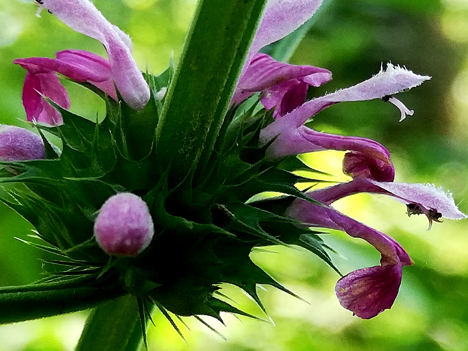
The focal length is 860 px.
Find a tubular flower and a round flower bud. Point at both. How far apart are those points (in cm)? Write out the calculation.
Tubular flower: pixel (319, 141), depth: about 6.4 cm
Round flower bud: pixel (124, 225), depth: about 5.4 cm
Gap across the image: about 1.4 cm
Depth gap = 6.4 - 5.4 = 1.0 cm
Straight-line distance = sqrt(gap across the image^2 + depth gap^2) = sqrt(1.4^2 + 1.0^2) = 1.7 cm
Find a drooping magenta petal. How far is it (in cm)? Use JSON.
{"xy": [322, 143], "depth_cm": 6.4}
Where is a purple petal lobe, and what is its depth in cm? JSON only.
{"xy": [360, 91], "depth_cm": 6.5}
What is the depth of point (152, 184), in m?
0.059
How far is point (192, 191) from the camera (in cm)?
5.8
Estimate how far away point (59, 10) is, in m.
0.064
